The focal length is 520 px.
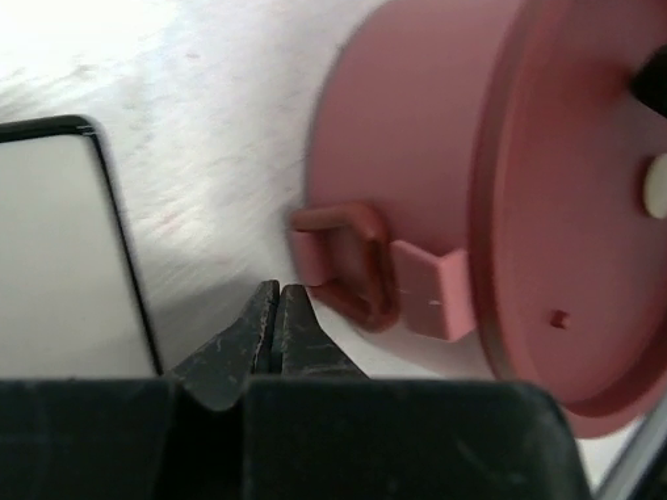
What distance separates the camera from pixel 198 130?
0.456 ft

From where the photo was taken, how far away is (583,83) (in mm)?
137

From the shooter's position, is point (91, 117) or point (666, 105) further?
point (666, 105)

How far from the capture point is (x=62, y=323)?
0.110m

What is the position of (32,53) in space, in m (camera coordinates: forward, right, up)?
(0.112, -0.069, 0.045)

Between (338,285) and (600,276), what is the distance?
3.13 inches

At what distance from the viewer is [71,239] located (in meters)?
0.105

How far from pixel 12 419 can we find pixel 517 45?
112 millimetres

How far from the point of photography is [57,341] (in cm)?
11.0

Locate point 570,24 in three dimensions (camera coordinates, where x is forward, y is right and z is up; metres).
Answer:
(0.129, 0.059, 0.056)

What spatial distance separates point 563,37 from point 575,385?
0.100m

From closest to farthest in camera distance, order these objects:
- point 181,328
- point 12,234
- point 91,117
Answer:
point 12,234 → point 91,117 → point 181,328

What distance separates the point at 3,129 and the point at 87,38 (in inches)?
1.53

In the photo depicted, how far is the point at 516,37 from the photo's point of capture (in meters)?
0.111

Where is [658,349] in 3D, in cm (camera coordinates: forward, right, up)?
(18.4, 11.2, -3.4)

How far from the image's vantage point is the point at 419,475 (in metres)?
0.031

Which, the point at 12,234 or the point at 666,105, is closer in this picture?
the point at 12,234

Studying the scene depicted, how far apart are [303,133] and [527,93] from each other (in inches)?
2.78

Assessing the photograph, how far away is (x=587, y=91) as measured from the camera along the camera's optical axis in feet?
0.457

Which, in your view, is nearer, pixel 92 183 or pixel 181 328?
pixel 92 183

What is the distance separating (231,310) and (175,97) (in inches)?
2.49

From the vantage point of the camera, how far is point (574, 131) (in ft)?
0.453

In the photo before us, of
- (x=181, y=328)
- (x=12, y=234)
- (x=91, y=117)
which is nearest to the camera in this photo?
(x=12, y=234)
